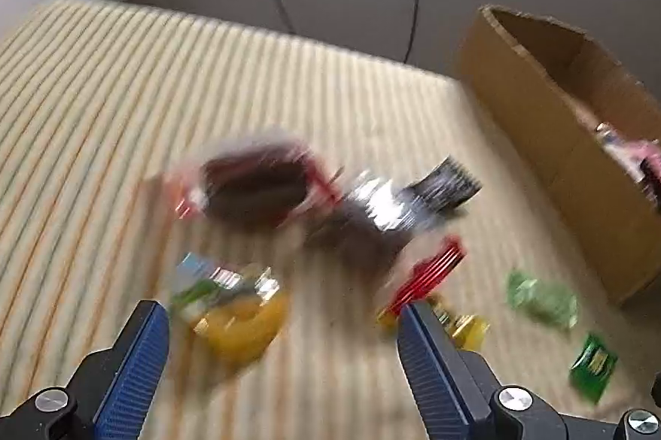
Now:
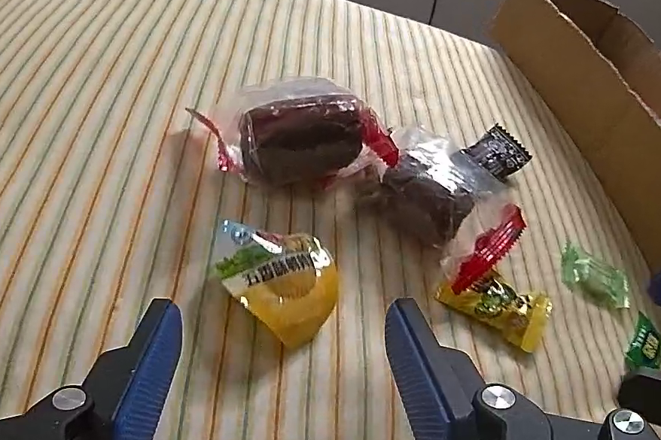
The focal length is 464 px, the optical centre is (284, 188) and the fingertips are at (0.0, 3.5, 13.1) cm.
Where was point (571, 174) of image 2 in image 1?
[527, 202]
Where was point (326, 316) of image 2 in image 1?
[272, 336]
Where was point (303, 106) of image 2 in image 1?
[256, 156]
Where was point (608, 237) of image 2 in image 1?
[560, 260]
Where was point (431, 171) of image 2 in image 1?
[369, 208]
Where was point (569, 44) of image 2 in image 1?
[524, 76]
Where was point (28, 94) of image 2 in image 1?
[19, 149]
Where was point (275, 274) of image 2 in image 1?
[229, 300]
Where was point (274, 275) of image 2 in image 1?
[228, 300]
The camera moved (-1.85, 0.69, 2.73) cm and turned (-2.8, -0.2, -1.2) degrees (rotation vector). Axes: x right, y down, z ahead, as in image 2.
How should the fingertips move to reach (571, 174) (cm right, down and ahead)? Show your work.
Match in image 1: (527, 202)
Lens distortion: too large to triangulate
Depth by eye ≈ 24.9 cm
Right of the camera ≈ 17.9 cm
Down from the camera ≈ -0.9 cm
From the fingertips = (right, down, depth) - fingertips = (17.9, -0.9, 24.9) - (0.0, 3.5, 13.1) = (17.9, -4.4, 11.8) cm
If I closed now, would that point be between the fingertips? no
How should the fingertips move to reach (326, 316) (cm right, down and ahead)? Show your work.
Match in image 1: (272, 336)
Lens distortion: small
With the camera's turn undone = (272, 336) rotated by (2.8, 0.2, 1.2) degrees = (271, 311)
Shift in x = 271 - 326 = -55 px
Pixels from centre = 271 - 284 = -13 px
Depth = (focal length * move right - pixels from centre * move ahead) / shift = (464 * (-1.85) - (-13) * 2.73) / (-55) = (-858.4 - (-35.49)) / (-55) = -822.91 / (-55) = 15.0 cm
Right of the camera = (x - centre x) * depth / focal length = (326 - 284) * 15.0 / 464 = 1.4 cm
Down from the camera = (y - centre y) * depth / focal length = (316 - 188) * 15.0 / 464 = 4.1 cm
From the fingertips = (right, down, depth) - fingertips = (1.4, 4.1, 15.0) - (0.0, 3.5, 13.1) = (1.4, 0.6, 1.9) cm
If I closed now, would that point be between the fingertips? no
